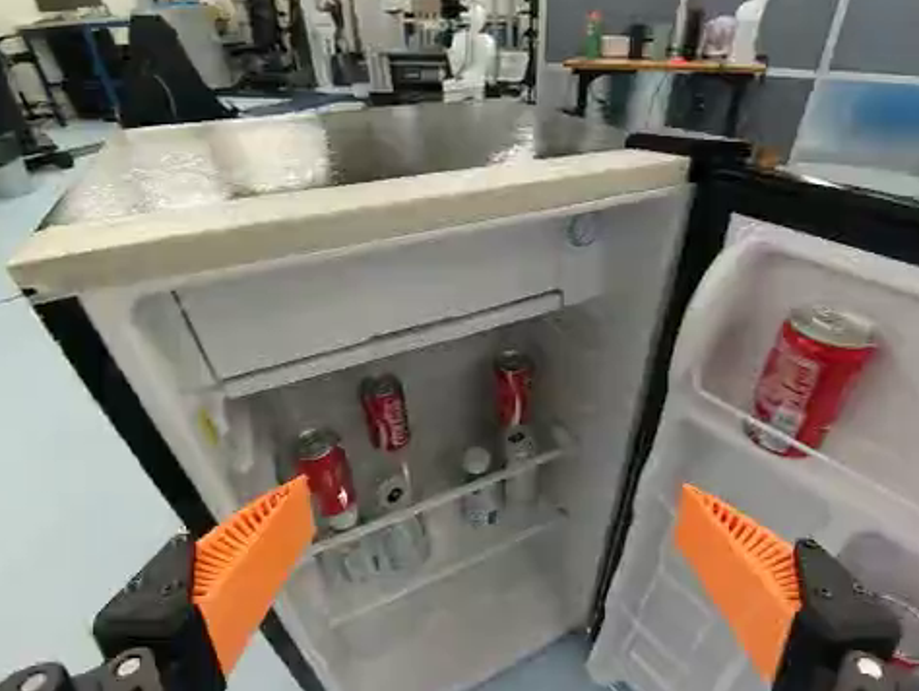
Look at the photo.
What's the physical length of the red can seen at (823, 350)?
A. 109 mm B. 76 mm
A. 109 mm
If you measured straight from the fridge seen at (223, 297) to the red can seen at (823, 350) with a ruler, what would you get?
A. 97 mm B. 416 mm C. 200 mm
B. 416 mm
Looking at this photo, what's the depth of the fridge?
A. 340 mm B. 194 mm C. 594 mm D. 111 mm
A. 340 mm
